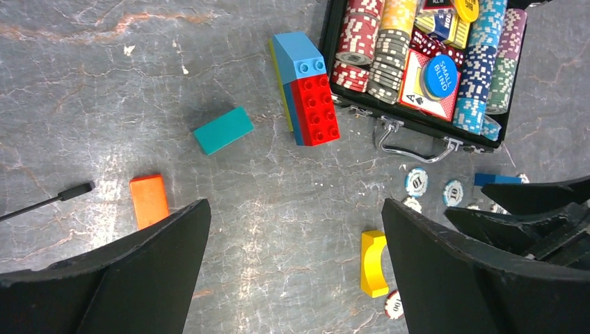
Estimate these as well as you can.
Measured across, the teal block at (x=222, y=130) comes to 25 millimetres.
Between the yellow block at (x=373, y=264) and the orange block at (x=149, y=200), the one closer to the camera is the orange block.
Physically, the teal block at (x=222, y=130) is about 51 millimetres in length.
